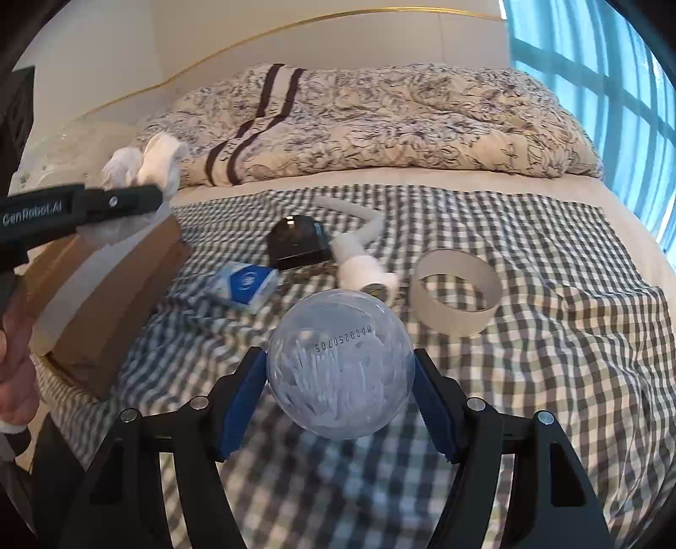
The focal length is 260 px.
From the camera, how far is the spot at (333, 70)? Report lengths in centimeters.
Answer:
79.8 cm
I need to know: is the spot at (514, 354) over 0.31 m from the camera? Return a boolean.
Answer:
False
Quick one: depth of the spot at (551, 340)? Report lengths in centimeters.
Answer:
16.4 cm
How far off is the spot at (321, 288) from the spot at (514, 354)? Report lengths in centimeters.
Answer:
19.5 cm
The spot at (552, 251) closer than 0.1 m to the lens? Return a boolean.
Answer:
False
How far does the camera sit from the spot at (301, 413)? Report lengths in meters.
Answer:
0.101 m
